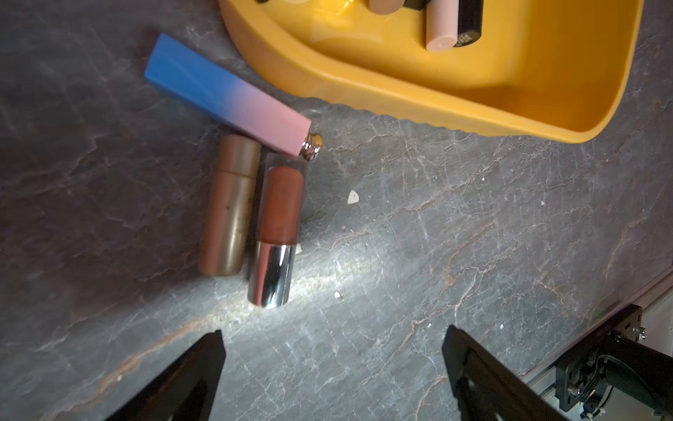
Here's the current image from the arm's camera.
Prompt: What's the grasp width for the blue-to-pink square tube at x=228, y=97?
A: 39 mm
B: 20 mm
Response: B: 20 mm

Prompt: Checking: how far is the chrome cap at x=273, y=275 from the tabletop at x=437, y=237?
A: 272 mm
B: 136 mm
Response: B: 136 mm

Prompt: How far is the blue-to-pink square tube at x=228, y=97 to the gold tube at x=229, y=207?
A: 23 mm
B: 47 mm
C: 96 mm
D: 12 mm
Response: B: 47 mm

